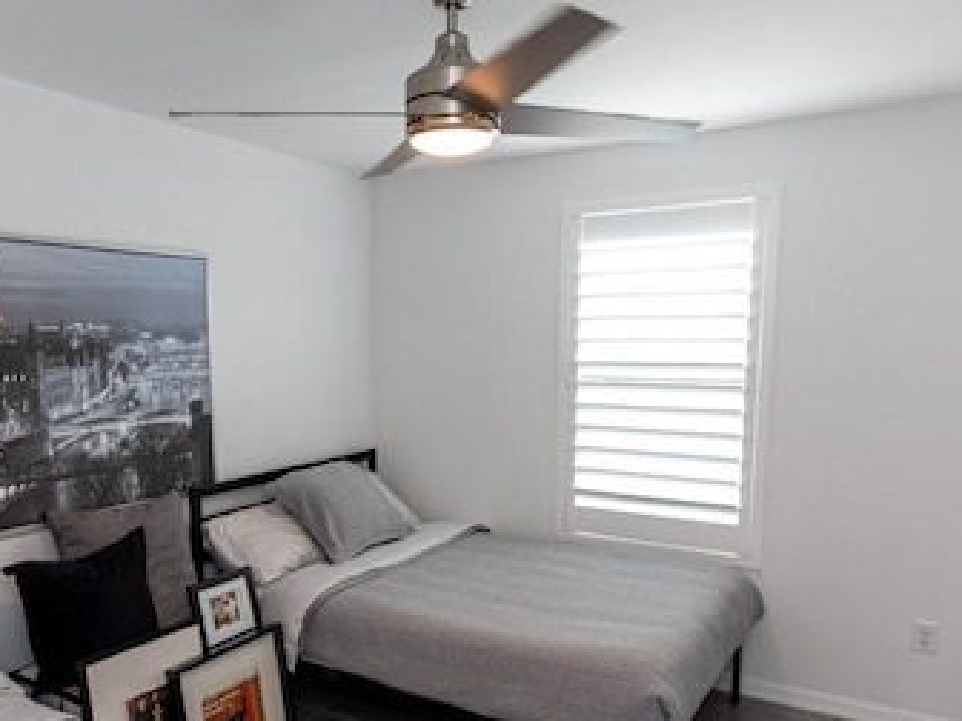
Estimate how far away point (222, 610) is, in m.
2.883
